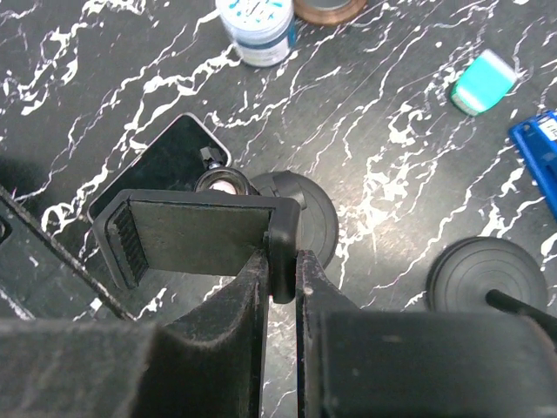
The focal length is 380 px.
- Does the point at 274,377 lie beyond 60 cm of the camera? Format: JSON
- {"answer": false}
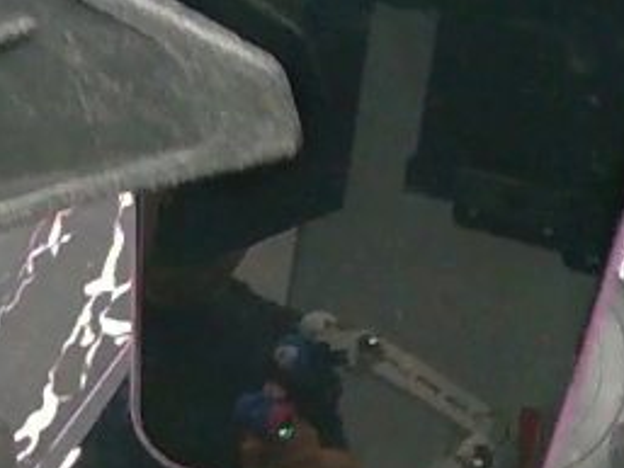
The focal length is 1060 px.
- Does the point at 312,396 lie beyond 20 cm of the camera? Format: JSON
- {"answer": false}
